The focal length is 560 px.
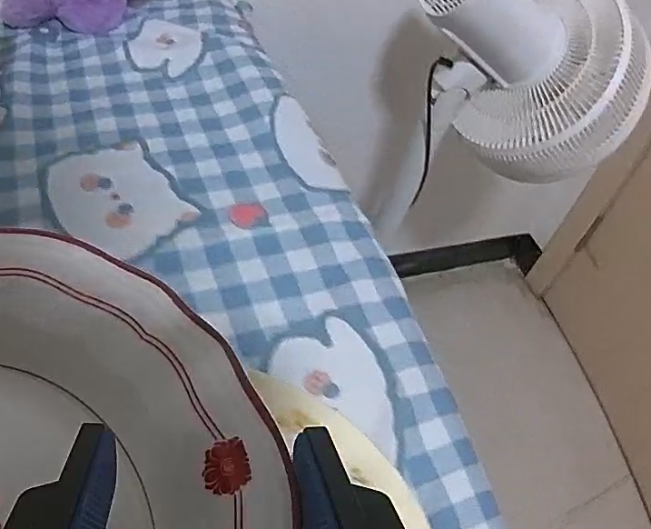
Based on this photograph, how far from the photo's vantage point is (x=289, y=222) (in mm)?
330

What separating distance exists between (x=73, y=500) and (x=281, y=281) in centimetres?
22.3

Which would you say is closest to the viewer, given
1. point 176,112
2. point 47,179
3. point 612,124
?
point 47,179

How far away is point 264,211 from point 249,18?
1.312 feet

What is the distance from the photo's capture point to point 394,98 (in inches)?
32.59

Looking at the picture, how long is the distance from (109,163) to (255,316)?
0.472 feet

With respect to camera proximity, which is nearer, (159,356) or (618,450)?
(159,356)

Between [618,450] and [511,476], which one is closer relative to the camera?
[511,476]

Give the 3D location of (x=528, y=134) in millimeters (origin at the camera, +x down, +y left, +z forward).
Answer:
(-142, -228, 579)

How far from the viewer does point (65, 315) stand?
0.455 ft

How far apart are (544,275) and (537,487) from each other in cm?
51.7

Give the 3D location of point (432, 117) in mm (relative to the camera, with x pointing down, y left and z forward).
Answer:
(-173, -133, 648)

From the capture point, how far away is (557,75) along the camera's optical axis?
1.848 feet

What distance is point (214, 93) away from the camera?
1.305 ft

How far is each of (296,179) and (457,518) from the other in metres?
0.221

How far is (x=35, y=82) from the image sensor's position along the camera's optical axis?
0.370 metres

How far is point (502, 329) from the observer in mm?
1273

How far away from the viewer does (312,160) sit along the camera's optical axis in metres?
0.365

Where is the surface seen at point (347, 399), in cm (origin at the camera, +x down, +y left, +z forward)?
(6.4, -1.2, 26.5)

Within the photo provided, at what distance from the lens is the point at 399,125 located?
87.9 centimetres

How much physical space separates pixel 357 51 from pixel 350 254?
0.497 meters

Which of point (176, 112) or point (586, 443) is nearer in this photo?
point (176, 112)

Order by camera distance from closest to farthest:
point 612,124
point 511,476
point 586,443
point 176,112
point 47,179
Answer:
point 47,179
point 176,112
point 612,124
point 511,476
point 586,443
